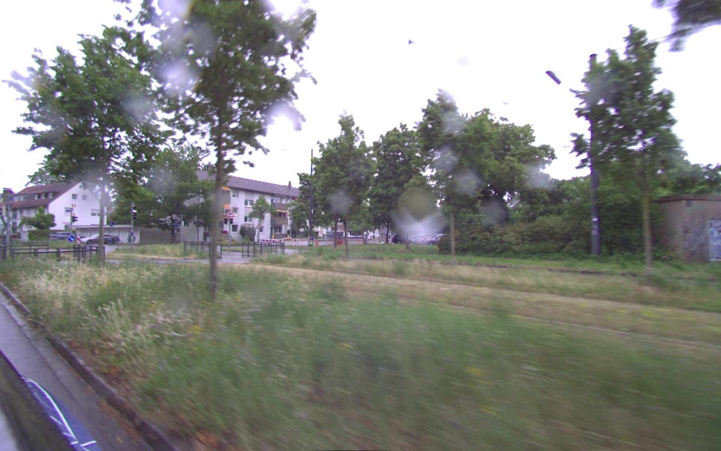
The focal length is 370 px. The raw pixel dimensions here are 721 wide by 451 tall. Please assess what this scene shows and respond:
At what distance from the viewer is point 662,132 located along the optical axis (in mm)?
9659

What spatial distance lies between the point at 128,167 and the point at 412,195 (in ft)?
58.7

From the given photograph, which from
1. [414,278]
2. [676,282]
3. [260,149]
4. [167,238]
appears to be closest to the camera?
[260,149]

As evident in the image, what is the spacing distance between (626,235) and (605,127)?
11.2 metres

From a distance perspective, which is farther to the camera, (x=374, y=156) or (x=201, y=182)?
(x=201, y=182)

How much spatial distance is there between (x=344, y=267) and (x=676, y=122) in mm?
11398

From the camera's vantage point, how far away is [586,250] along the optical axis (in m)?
21.3

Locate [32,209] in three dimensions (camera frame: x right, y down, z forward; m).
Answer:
(-58.96, -2.55, 68.40)

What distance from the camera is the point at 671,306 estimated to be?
8.10m

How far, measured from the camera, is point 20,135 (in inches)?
395

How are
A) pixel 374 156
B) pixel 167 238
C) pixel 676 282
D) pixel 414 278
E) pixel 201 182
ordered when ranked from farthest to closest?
1. pixel 167 238
2. pixel 201 182
3. pixel 374 156
4. pixel 414 278
5. pixel 676 282

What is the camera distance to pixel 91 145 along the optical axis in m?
9.64

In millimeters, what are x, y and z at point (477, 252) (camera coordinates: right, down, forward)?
(8171, 1811, 24871)

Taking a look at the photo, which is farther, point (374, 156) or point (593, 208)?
point (593, 208)

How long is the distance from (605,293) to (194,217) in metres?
51.4

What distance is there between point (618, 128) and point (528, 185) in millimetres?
14179

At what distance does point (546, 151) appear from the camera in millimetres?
27808

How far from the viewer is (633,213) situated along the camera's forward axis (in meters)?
19.4

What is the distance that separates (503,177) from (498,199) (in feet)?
11.2

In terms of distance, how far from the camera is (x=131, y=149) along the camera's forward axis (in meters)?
12.1

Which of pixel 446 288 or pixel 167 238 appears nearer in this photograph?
pixel 446 288

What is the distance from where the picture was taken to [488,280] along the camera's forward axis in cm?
1162

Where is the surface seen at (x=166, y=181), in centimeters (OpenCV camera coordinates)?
(-2566, -565, 5115)
